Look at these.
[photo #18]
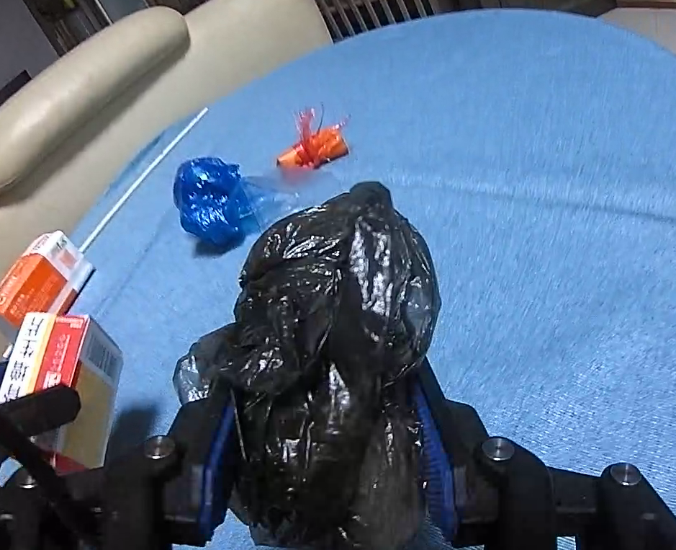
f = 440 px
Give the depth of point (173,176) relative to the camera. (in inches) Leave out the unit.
23.5
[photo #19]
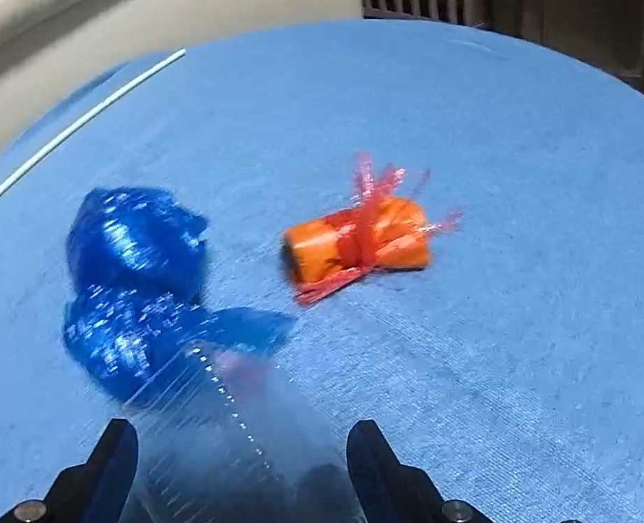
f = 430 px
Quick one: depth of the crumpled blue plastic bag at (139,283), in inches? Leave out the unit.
6.1
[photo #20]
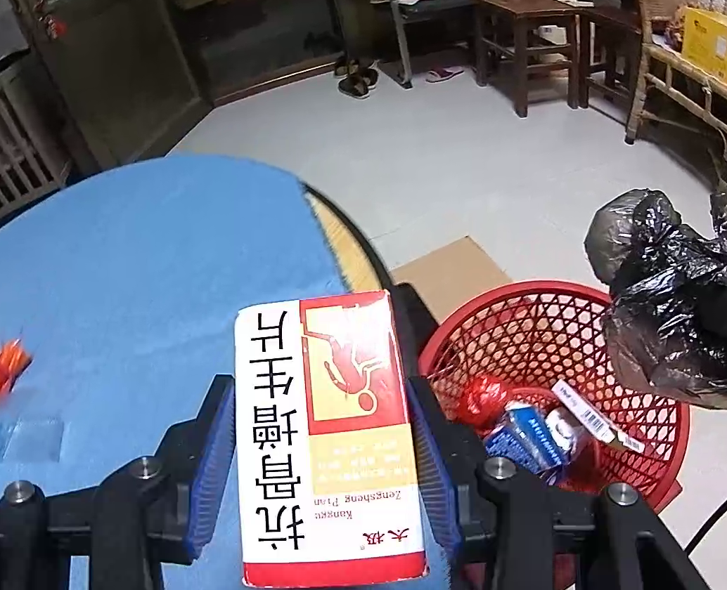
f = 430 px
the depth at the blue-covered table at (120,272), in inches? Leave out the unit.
16.4
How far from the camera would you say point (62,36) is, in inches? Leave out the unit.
47.5
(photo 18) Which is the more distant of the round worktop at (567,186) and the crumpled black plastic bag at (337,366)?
round worktop
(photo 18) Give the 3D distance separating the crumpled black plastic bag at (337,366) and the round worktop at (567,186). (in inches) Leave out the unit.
9.3
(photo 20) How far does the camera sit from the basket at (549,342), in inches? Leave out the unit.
16.3
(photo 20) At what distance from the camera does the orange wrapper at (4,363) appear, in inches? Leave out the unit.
12.5
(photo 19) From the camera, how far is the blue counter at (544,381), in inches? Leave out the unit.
6.2
